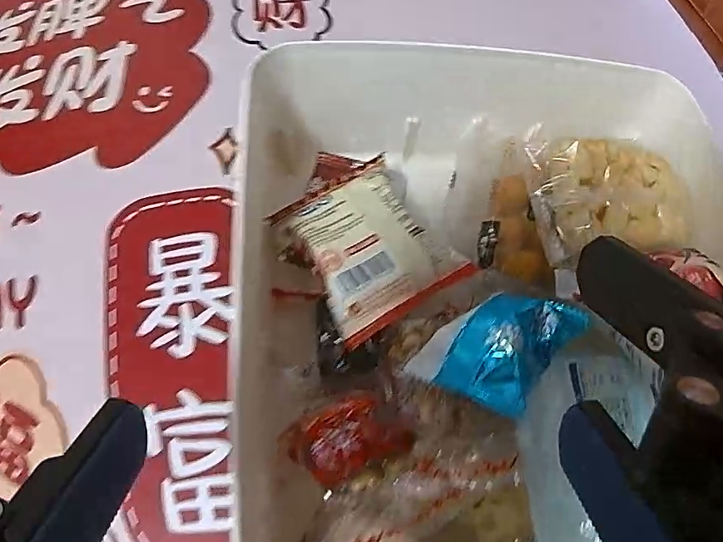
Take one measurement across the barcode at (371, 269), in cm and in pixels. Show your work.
True size ≈ 2.6 cm
Edges: (339, 286), (391, 259)
Apparent size = √((391 - 339)² + (286 - 259)²) = 59 px
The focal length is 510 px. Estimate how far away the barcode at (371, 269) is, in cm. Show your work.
Distance = focal length · true size / apparent size = 510 · 2.6 / 59 = 22.5 cm
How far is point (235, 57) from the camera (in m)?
0.333
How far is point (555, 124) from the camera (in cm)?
27.0
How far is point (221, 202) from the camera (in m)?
0.284
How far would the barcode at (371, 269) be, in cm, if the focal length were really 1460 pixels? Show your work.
Distance = focal length · true size / apparent size = 1460 · 2.6 / 59 = 64.3 cm
